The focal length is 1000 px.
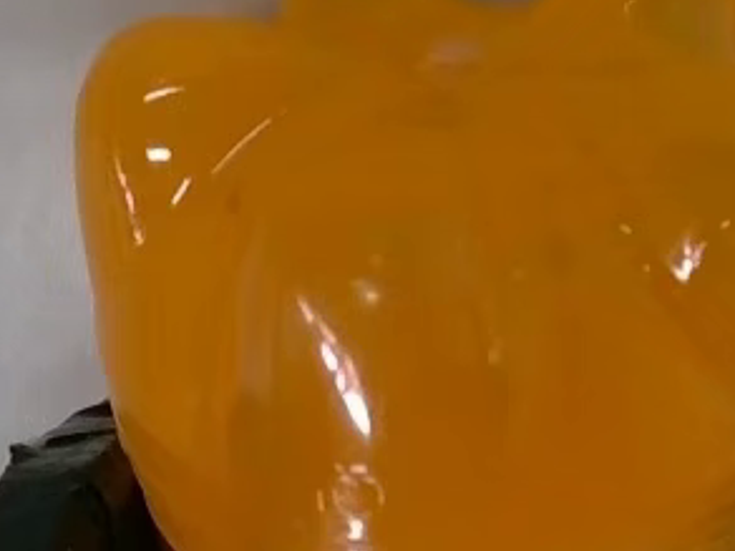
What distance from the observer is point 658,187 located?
64 millimetres

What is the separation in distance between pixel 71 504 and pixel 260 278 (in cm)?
2.3

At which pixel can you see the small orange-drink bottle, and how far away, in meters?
(469, 436), 0.061 meters

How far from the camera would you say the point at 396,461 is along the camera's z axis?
0.061 meters

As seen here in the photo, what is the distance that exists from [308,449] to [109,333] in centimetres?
1.8

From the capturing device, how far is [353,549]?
6.3cm

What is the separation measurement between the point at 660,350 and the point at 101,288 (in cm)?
3.9

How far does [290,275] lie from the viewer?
61 mm

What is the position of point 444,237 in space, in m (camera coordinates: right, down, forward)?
(0.005, -0.002, 0.060)

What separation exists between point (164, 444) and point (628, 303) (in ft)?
0.106

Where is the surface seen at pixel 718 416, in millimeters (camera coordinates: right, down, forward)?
(23, 9, 63)

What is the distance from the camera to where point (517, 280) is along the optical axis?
0.060m

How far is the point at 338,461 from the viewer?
62mm

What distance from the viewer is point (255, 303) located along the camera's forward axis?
2.44 inches

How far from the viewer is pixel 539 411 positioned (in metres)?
0.061
